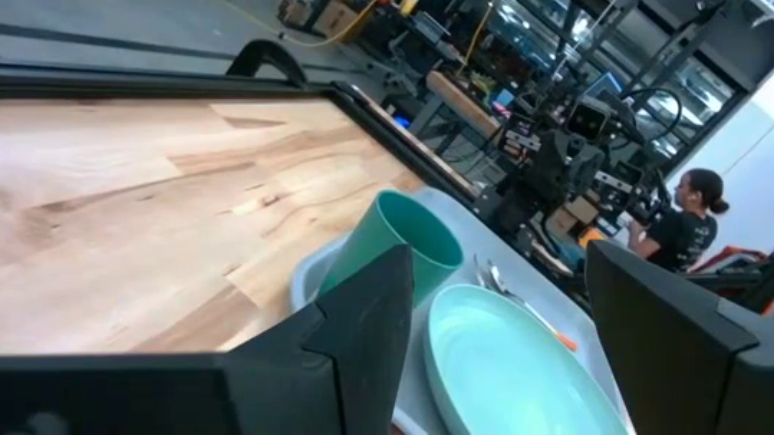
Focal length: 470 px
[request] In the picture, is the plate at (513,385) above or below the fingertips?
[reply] In the picture, the plate at (513,385) is below the fingertips.
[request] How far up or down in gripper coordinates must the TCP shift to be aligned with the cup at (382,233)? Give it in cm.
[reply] The gripper's vertical error to the cup at (382,233), expressed in its own frame, is 7.9 centimeters down.
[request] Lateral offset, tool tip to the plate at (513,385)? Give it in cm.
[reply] Laterally, the plate at (513,385) lies away from the gripper tips by 4.5 centimeters right.
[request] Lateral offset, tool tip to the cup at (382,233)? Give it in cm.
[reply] Laterally, the cup at (382,233) lies away from the gripper tips by 5.8 centimeters left.
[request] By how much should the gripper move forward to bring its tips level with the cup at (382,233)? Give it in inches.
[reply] The fingertips would draw even with the cup at (382,233) after a forward move of 6.9 inches.
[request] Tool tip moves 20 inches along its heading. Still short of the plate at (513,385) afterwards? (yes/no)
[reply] no
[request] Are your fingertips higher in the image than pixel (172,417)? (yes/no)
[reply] Yes.
